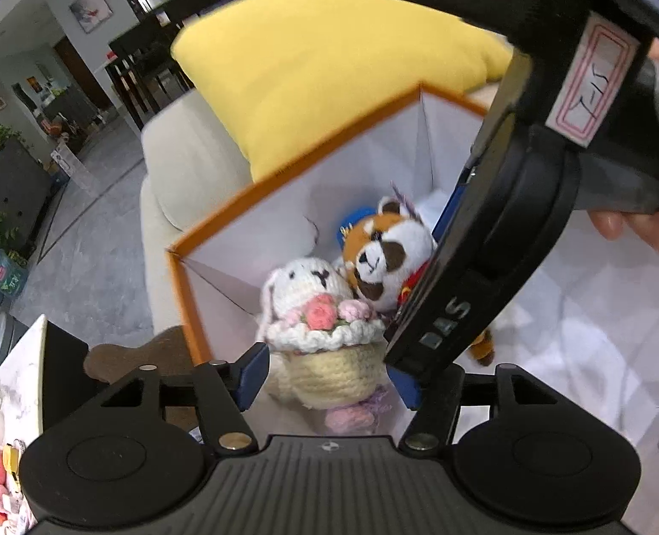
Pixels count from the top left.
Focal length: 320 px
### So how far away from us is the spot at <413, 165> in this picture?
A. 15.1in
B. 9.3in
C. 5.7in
B

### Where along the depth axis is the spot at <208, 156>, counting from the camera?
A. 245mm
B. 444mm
B

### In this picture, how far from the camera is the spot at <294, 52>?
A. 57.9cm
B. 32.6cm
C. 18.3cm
B

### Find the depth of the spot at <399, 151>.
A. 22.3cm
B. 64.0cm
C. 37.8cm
A

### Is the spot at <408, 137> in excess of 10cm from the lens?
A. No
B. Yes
B

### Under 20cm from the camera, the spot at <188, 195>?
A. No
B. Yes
A

